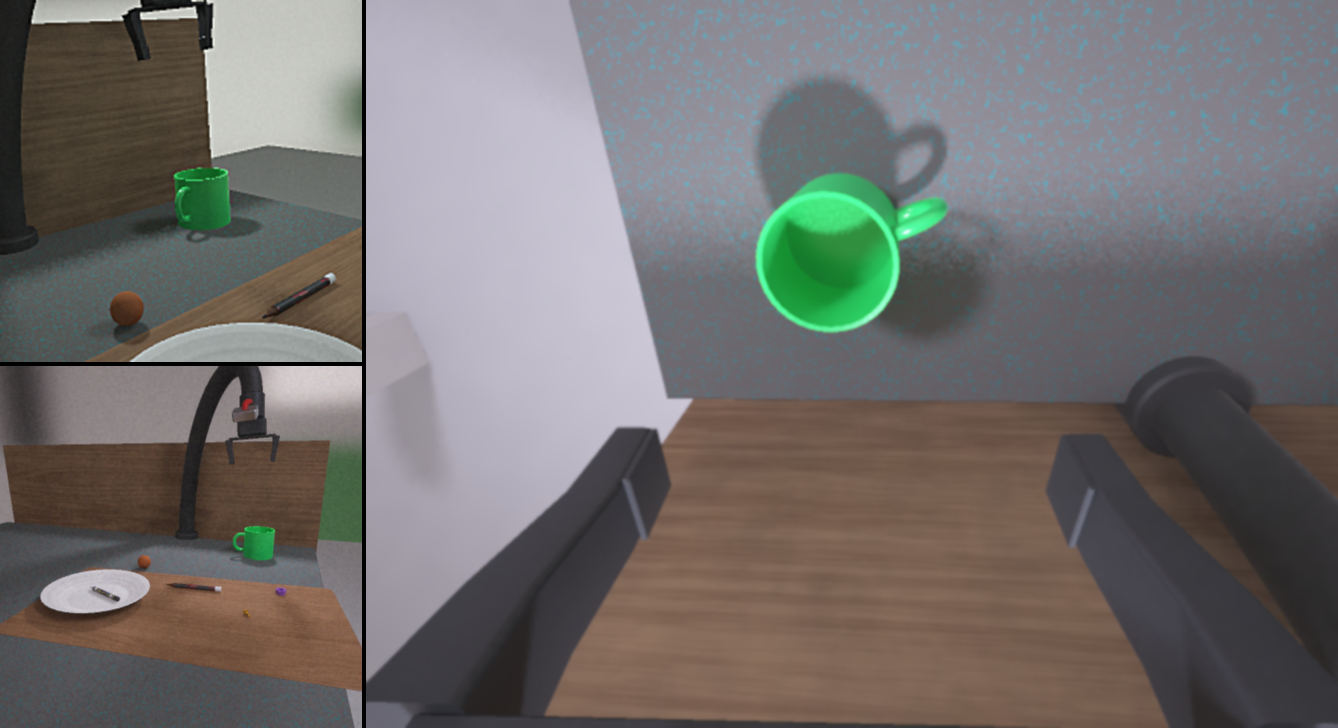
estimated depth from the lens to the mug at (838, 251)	39.3 centimeters
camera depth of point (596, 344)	156.2 centimeters
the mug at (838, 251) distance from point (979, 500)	22.8 centimeters
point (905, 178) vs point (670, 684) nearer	point (670, 684)
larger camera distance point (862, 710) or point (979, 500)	point (979, 500)
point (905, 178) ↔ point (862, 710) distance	33.6 centimeters
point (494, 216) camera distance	140.0 centimeters
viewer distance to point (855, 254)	39.3 centimeters
